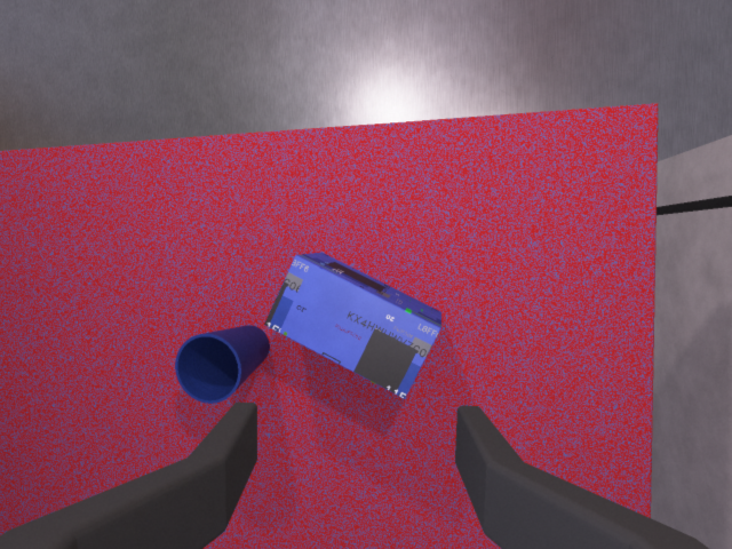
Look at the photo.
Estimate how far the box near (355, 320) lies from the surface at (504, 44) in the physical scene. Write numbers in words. forty-three inches
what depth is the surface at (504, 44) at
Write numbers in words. forty-seven inches
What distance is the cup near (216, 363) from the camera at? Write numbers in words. twenty inches
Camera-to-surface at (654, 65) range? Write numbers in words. forty-five inches
